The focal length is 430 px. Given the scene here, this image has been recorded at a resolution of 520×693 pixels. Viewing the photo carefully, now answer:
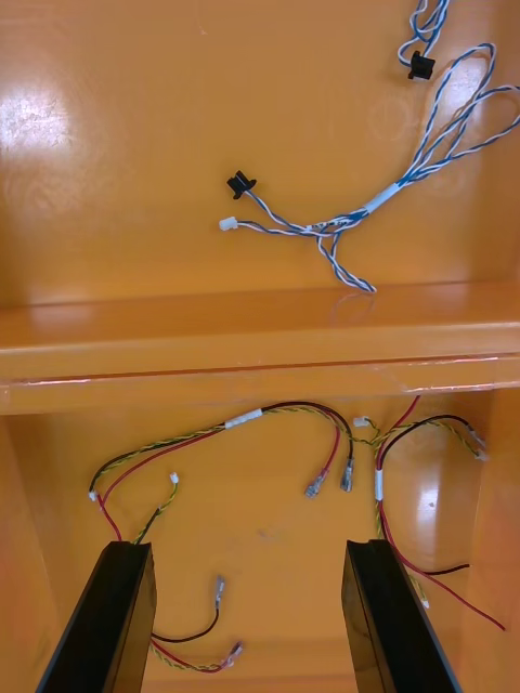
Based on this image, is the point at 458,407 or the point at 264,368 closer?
the point at 264,368

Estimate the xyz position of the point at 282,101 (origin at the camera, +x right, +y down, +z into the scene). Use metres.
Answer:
(0.015, -0.120, 0.208)

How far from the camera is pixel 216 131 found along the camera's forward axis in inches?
8.35

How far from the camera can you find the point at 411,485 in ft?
0.91

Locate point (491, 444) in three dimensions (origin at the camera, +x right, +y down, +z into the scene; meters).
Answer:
(0.150, 0.062, 0.265)

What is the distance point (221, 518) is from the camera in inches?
11.18

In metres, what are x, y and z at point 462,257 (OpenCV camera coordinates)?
(0.116, -0.049, 0.234)

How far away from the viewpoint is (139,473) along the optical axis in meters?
0.27

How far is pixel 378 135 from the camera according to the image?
0.700 ft

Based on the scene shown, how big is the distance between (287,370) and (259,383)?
1.3 cm

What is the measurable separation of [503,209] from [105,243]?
21.3 cm

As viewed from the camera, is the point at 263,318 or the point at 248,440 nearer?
the point at 263,318

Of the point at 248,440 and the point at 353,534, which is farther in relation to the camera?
the point at 353,534

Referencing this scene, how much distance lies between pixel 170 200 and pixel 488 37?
0.559ft

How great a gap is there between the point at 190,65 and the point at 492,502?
30.8cm

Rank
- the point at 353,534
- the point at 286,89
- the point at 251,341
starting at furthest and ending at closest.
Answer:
the point at 353,534 → the point at 286,89 → the point at 251,341

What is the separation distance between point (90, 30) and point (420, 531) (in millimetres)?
346

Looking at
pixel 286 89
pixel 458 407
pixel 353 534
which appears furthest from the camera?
pixel 353 534

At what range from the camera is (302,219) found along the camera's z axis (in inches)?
8.89

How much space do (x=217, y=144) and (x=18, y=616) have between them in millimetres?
308

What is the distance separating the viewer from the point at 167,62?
0.664ft

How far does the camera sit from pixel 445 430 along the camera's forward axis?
265 millimetres

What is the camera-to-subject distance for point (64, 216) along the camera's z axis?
22.5cm
